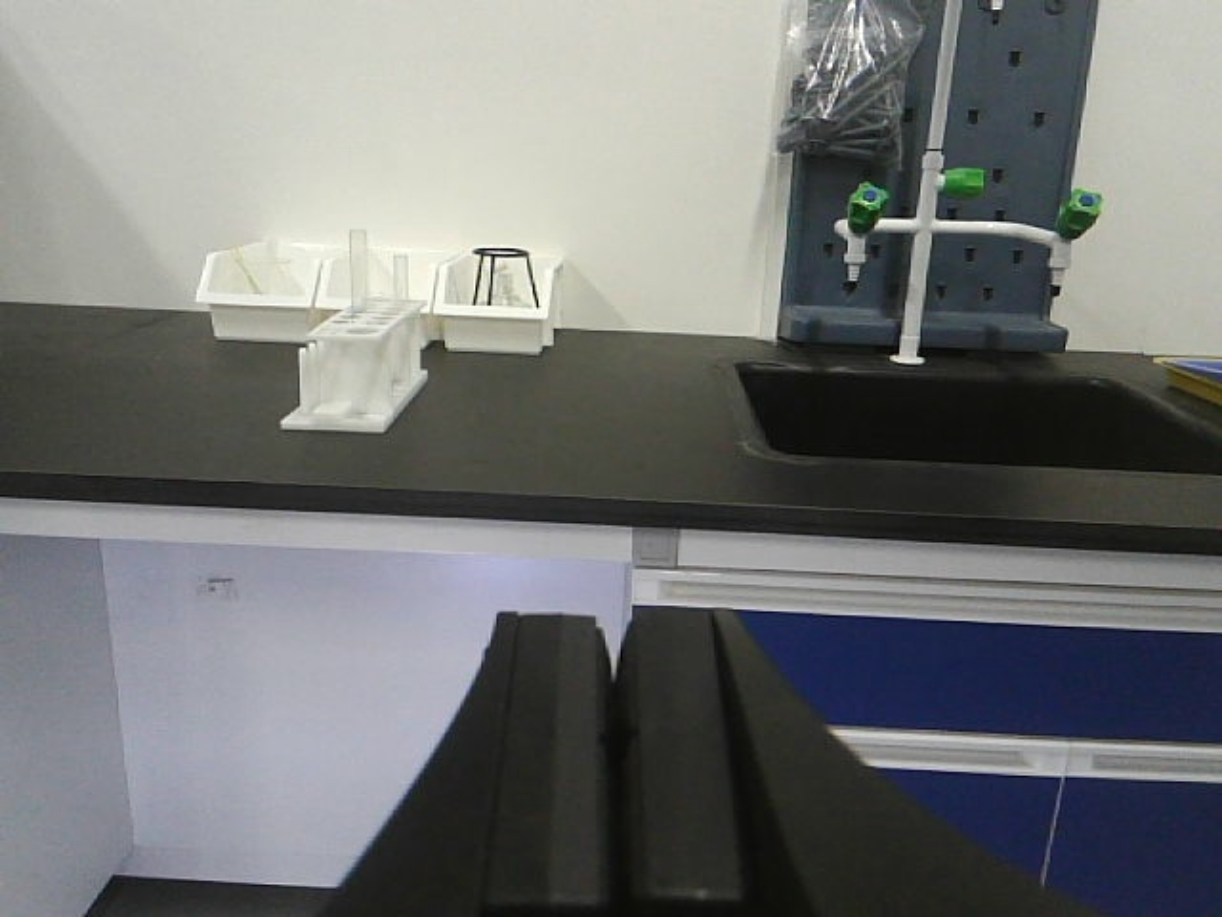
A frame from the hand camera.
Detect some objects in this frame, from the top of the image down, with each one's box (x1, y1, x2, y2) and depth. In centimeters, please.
clear plastic bag: [777, 0, 928, 164], 130.1 cm
blue pegboard: [779, 0, 1098, 352], 134.4 cm
white lab faucet: [834, 0, 1102, 365], 106.7 cm
white plastic bin: [197, 241, 340, 344], 134.9 cm
white plastic bin: [317, 248, 458, 315], 129.8 cm
white plastic bin: [432, 254, 563, 355], 127.2 cm
black sink: [735, 363, 1222, 474], 128.4 cm

